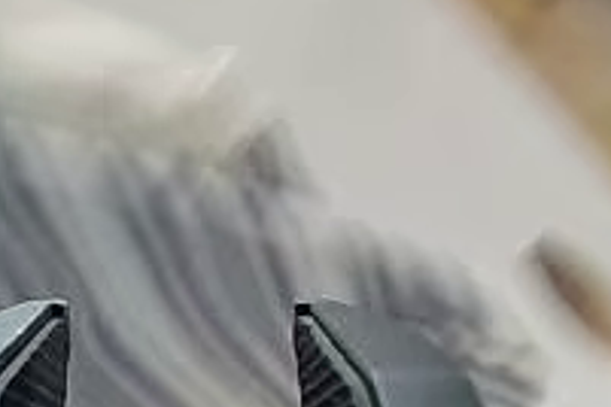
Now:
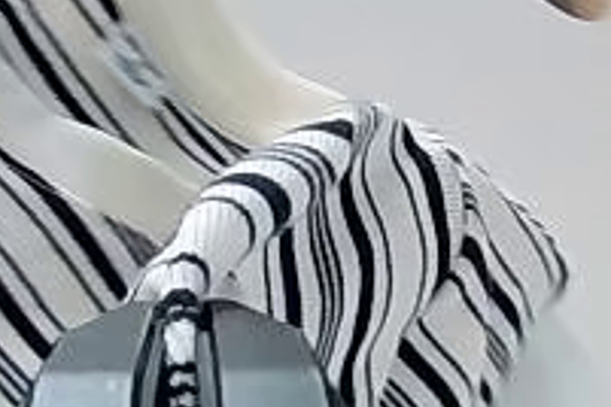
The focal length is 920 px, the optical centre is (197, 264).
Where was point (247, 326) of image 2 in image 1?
on the gripper
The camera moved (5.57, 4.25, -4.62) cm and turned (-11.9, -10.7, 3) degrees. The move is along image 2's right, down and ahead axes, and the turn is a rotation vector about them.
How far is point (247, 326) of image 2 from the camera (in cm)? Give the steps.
In image 1: it moves with the camera, so can't triangulate
Depth: about 8.8 cm
